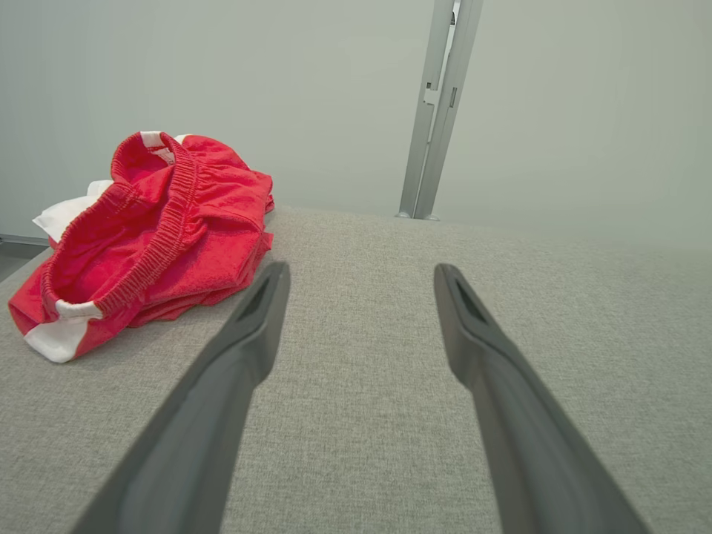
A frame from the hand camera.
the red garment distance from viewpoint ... 24 cm
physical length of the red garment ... 20 cm
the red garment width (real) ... 11 cm
